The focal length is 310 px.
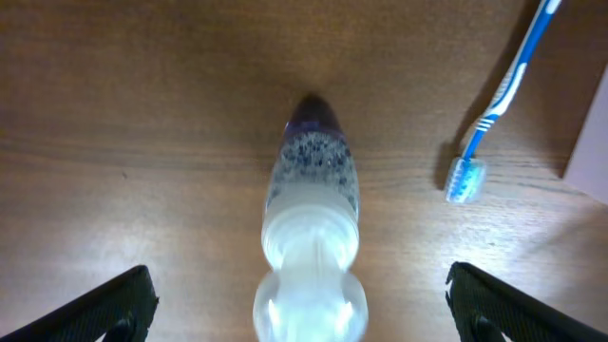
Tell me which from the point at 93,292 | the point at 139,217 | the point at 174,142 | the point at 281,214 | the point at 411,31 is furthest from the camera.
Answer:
the point at 139,217

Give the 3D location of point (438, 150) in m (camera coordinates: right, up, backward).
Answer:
(0.105, 0.017, -0.243)

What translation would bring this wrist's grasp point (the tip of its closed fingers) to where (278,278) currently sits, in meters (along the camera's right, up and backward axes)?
(-0.008, -0.001, -0.004)

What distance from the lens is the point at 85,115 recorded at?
0.777ft

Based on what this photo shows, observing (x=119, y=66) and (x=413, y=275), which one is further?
(x=413, y=275)

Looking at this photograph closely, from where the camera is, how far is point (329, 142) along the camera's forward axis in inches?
5.85

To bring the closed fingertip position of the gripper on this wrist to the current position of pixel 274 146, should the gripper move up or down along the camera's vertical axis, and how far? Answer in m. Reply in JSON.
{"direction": "up", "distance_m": 0.054}

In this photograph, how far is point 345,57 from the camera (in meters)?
0.219

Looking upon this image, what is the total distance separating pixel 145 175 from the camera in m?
0.254

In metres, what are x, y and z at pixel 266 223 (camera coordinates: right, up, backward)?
(-0.016, -0.021, -0.124)

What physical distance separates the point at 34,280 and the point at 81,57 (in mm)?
227

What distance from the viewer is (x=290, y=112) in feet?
0.770

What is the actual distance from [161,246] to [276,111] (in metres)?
0.164

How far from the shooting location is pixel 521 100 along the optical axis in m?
0.228

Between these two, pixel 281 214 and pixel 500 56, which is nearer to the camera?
pixel 281 214

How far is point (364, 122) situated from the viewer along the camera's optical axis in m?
0.236

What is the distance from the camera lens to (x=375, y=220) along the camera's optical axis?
0.874 ft

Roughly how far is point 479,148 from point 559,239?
0.398ft

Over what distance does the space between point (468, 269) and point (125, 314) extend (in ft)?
0.309

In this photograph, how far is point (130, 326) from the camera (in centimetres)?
8.3

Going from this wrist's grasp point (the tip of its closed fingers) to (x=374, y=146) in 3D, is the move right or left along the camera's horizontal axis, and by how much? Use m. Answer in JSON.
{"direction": "right", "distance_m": 0.055}

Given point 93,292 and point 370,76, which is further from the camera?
point 370,76

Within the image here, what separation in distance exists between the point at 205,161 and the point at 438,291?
0.245 metres

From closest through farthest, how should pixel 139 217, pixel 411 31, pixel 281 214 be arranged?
pixel 281 214 < pixel 411 31 < pixel 139 217

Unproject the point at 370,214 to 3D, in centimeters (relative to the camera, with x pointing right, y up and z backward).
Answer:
(5.5, -3.6, -26.4)

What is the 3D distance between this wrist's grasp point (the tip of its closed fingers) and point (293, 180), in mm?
51

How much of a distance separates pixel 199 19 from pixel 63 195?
19.1cm
